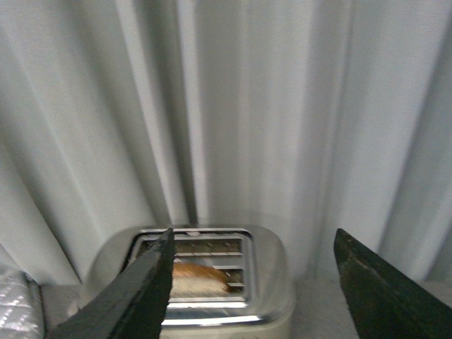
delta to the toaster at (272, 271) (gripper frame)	48 mm right, 204 mm down, 159 mm forward
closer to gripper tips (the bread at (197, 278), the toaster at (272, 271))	The bread
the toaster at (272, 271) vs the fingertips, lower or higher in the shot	Lower
